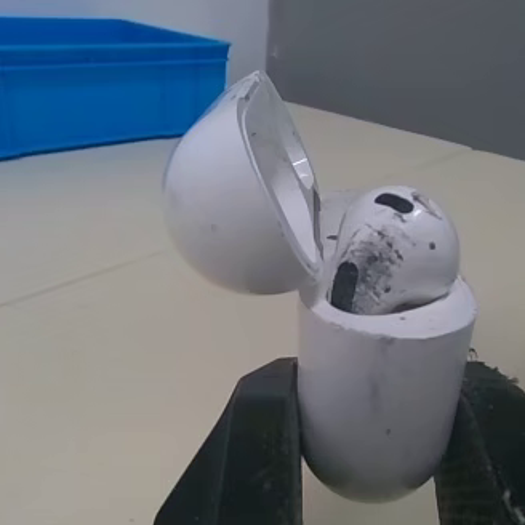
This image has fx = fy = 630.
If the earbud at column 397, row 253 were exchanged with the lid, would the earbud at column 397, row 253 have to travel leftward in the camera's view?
yes
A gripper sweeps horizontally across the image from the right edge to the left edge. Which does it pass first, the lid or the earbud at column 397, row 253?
the earbud
